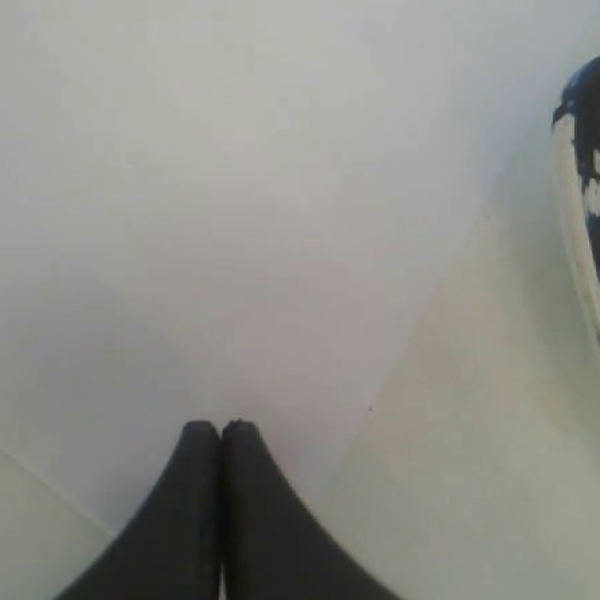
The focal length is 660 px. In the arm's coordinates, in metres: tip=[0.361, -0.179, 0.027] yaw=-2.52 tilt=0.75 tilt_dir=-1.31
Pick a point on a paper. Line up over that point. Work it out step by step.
Paper: at (187, 203)
Spot straight below the gripper: (204, 475)
Offset right in the image ≈ -0.004 m
Offset up in the image ≈ 0.058 m
Image right, in the arm's axes = (cos(yaw), sin(yaw)) = (cos(-2.52), sin(-2.52)) = (-0.813, -0.582)
Image up, in the arm's axes = (-sin(yaw), cos(yaw)) = (0.582, -0.813)
Move = offset right × image right + offset up × image up = -0.004 × (-0.813, -0.582) + 0.058 × (0.582, -0.813) = (0.037, -0.045) m
Target = tip + move = (0.361, -0.179) + (0.037, -0.045) = (0.398, -0.224) m
Distance to move = √(0.037² + (-0.045)²) = 0.058 m
Lined up already (within 0.02 m)? 0.058 ≥ 0.02, so no
